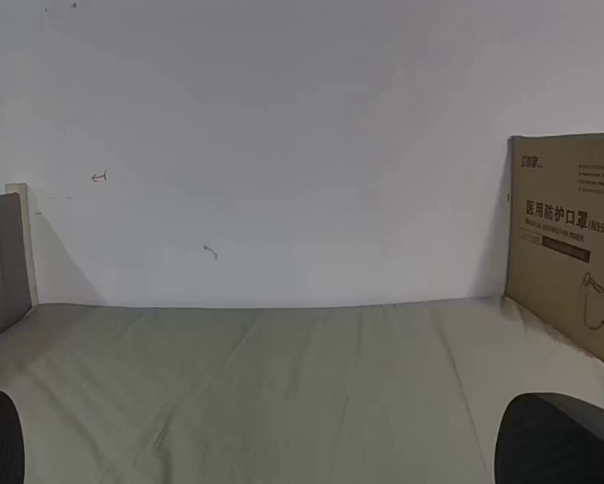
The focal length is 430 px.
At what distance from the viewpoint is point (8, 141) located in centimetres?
111.4

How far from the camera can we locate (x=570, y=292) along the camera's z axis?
941mm

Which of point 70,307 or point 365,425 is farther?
point 70,307

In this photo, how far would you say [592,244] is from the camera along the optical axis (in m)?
0.855

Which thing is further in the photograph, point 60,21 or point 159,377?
point 60,21

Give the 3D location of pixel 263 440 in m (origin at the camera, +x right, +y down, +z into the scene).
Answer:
(-0.055, 0.313, 0.627)

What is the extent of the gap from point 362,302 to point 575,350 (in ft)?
2.055

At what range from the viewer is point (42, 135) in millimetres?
1119

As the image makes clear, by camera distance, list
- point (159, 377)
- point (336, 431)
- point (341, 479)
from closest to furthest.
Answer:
point (341, 479)
point (336, 431)
point (159, 377)

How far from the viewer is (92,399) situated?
694 millimetres

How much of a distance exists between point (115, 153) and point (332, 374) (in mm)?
859

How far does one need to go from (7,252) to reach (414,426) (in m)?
1.109

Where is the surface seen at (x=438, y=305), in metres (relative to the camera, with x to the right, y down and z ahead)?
(0.407, 0.192, 1.228)

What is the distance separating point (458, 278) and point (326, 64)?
2.500 feet

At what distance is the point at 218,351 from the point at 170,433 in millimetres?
319

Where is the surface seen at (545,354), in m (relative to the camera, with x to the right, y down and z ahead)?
(0.550, 0.264, 0.852)

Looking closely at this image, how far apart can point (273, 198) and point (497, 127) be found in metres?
0.720

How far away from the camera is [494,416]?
65.5 centimetres

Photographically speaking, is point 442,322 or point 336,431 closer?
point 336,431

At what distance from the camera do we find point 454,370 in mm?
828

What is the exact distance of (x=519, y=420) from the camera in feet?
0.261

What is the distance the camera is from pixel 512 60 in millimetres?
1149

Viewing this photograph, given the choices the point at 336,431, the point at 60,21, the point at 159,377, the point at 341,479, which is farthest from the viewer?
the point at 60,21
